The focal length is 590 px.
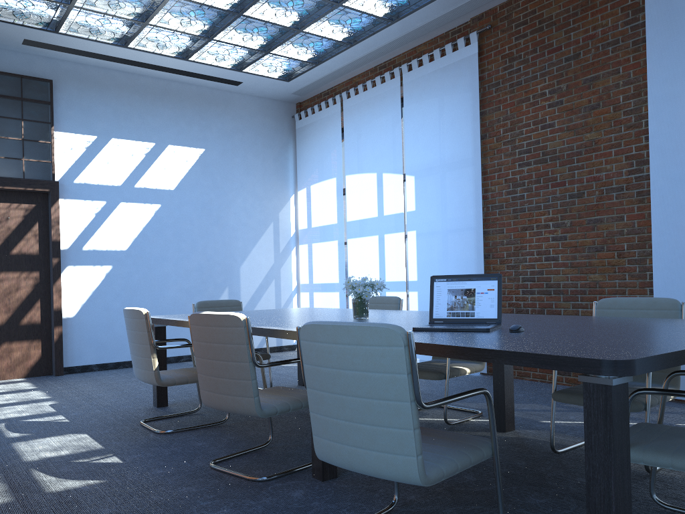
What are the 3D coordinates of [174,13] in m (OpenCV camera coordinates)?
(-1.80, -2.88, 6.38)

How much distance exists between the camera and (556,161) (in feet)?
19.1

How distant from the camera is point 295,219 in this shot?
31.5ft

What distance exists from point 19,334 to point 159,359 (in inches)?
120

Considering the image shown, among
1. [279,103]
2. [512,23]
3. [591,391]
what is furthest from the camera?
[279,103]

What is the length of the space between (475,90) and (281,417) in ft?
13.6

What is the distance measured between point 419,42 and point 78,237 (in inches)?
195

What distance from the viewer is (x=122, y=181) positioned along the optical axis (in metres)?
7.98

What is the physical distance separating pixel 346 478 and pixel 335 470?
8 centimetres

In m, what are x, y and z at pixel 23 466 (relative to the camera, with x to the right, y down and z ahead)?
(-1.94, 1.13, 3.62)

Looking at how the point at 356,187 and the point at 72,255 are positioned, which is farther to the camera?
the point at 356,187

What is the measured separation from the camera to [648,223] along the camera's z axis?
5.12m

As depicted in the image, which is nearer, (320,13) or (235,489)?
(235,489)

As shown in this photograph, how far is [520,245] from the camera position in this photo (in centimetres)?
619

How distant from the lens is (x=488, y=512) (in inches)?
106

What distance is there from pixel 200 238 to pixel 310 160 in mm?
2083

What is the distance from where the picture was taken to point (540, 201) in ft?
19.6

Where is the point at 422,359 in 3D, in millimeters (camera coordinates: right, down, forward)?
(983, 963, 7289)

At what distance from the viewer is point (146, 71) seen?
8.02 m

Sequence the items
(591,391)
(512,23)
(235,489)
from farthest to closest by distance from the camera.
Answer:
1. (512,23)
2. (235,489)
3. (591,391)

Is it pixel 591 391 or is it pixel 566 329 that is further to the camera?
pixel 566 329

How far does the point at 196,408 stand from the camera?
5186 mm

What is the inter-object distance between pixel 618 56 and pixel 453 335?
13.0 ft
